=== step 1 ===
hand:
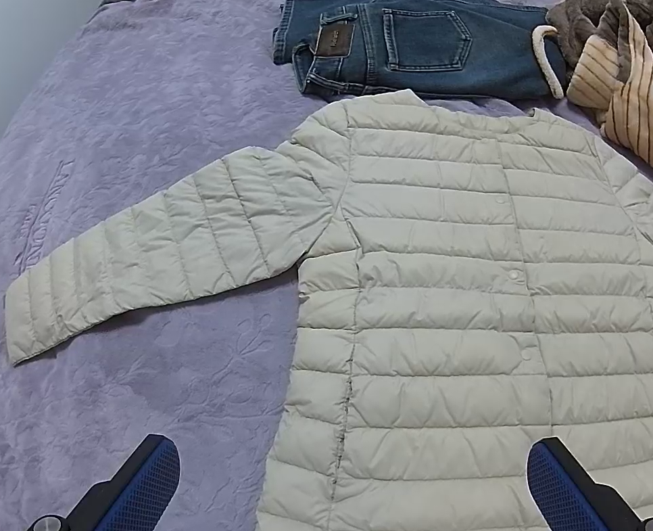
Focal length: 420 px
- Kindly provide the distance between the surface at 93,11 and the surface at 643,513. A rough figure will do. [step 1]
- ~152cm
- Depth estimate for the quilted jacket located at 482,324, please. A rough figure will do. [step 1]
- ~34cm
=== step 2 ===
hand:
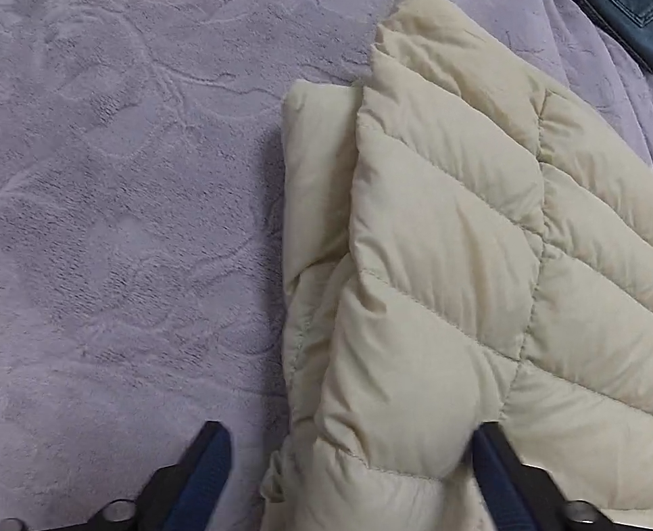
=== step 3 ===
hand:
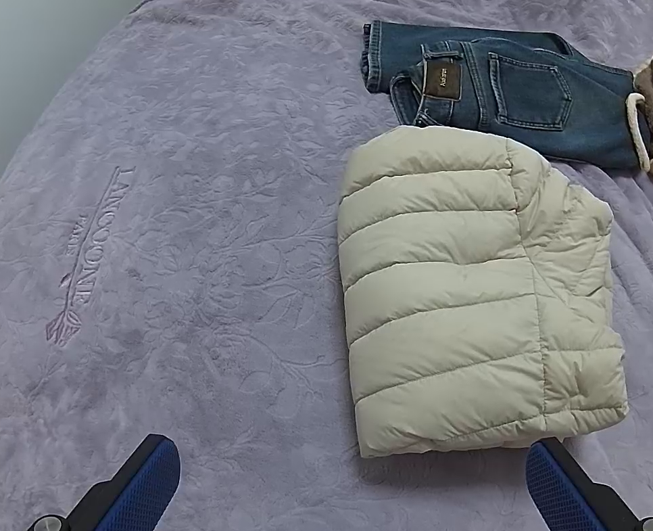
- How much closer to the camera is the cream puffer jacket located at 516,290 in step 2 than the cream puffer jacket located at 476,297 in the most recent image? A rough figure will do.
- 17cm
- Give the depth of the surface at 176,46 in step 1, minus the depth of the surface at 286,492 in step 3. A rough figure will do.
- 40cm
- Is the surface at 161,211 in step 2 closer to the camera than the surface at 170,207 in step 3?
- yes
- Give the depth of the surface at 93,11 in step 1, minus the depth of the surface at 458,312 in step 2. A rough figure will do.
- 81cm
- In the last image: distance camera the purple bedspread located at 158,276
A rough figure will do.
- ~42cm
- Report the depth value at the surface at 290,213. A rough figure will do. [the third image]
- ~45cm
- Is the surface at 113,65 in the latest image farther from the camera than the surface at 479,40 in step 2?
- yes
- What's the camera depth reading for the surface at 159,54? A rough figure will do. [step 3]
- ~69cm
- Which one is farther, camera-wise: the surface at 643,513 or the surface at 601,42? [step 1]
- the surface at 601,42
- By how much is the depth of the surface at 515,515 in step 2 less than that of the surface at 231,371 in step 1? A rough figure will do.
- 30cm
